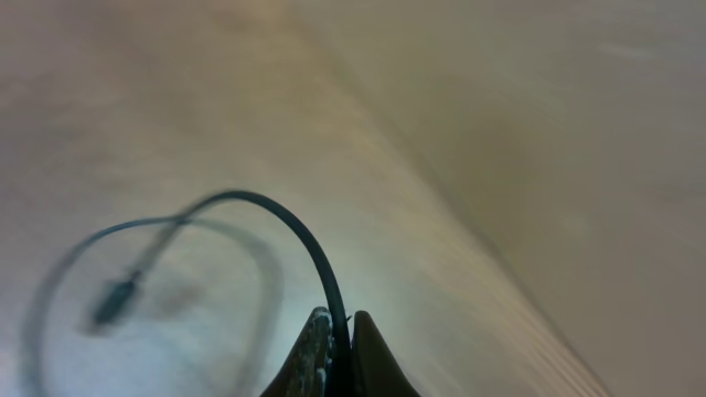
What's the distance between the spot at pixel (656,173) and the spot at pixel (260,196) (cm)? Roughly is fine.
=> 32 centimeters.
Is the spot at pixel (585,40) less than 60 centimeters away from where the picture was taken? True or false?
=> True.
Which is further into the scene, the spot at pixel (656,173) or the spot at pixel (519,191)?
=> The spot at pixel (519,191).
What's the camera depth reading for the spot at pixel (382,90) (cm)? Roughly is fine.
=> 39 centimeters.
I'd like the distance from the camera to the spot at pixel (260,196). Give it in cm. Roughly is fine.
=> 35 centimeters.
What is the distance between the camera and the spot at pixel (32,300) (cm)? Roughly is fine.
=> 27 centimeters.
Let me check the distance from the spot at pixel (382,90) to the spot at pixel (585,40). Give it in cm. Roughly is fine.
=> 20 centimeters.
i need the depth for the spot at pixel (50,214)
Give it in cm. Roughly is fine.
=> 29 centimeters.
